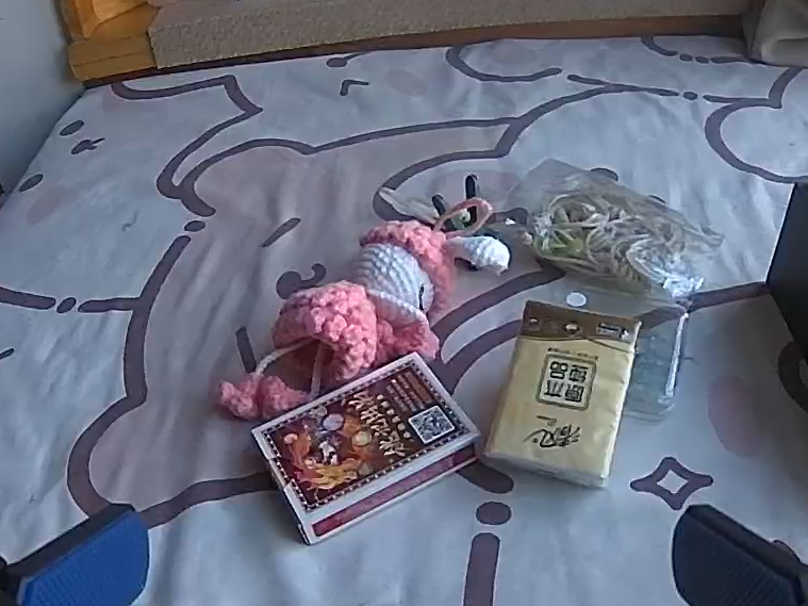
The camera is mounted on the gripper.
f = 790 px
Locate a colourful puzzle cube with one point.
Not visible
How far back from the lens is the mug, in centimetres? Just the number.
No mug in view
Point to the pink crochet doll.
355,312
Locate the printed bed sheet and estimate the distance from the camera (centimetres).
243,594, 31.4 cm
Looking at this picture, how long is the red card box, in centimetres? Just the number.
8.8
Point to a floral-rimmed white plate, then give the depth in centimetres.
Not visible
